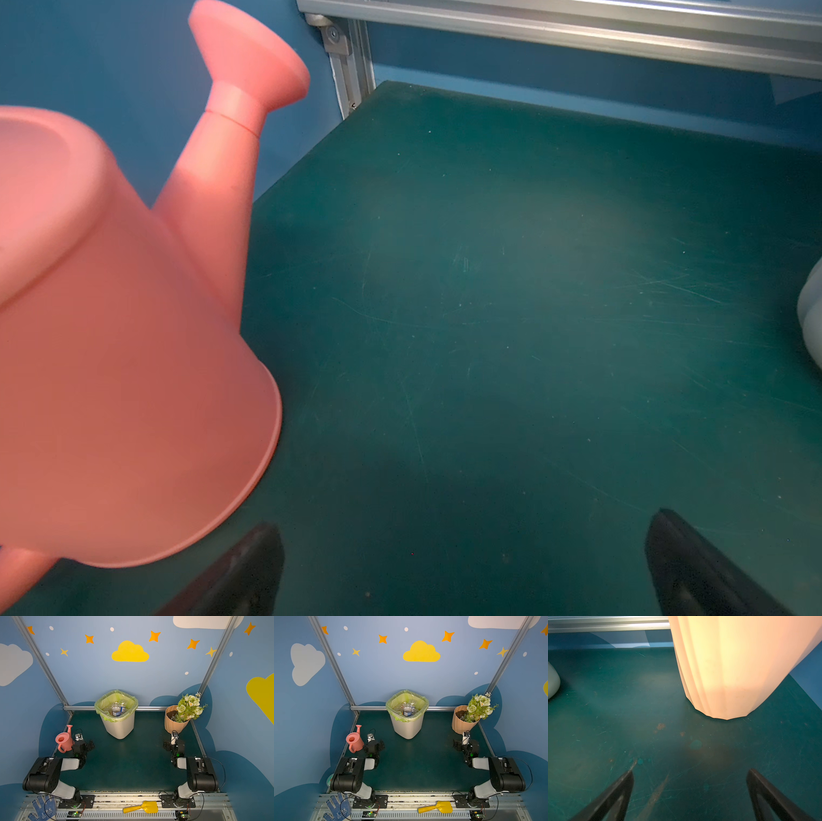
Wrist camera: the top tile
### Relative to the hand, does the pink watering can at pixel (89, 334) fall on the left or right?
left

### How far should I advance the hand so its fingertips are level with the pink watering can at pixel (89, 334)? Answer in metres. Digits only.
0.01

